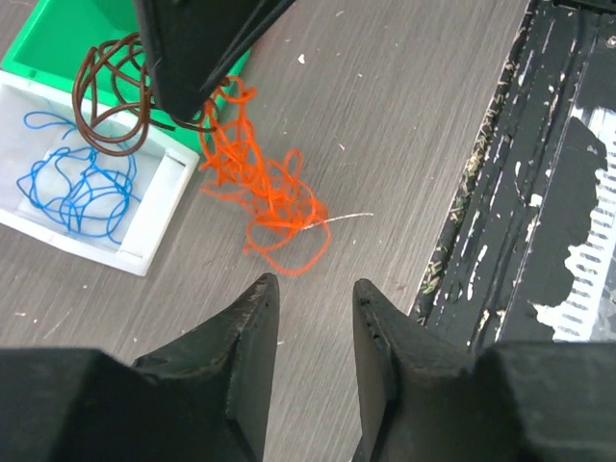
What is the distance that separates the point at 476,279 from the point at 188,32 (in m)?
0.313

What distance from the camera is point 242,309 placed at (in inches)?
4.22

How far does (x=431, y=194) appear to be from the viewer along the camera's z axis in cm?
37.9

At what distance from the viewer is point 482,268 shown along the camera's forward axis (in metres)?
0.358

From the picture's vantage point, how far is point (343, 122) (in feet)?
1.328

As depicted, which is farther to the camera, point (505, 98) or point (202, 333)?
point (505, 98)

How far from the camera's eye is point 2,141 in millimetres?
380

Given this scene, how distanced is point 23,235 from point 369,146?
0.352m

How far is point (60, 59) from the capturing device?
16.06 inches

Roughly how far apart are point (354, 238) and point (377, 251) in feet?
0.079

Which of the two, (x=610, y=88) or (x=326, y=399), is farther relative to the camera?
(x=610, y=88)

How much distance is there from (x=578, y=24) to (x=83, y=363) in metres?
0.509

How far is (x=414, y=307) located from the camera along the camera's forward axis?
14.12 inches

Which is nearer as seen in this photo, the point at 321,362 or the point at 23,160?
the point at 321,362

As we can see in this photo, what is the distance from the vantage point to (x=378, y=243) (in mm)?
374

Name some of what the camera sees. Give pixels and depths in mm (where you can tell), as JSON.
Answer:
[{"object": "blue cable", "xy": [76, 183]}, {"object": "white bin", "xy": [153, 217], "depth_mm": 364}, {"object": "black base rail", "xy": [548, 173], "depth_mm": 368}]

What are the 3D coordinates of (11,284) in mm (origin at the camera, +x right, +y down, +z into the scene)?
(-288, 52, 407)

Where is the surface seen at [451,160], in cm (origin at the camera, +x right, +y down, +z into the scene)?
(13.4, -6.6, 38.4)
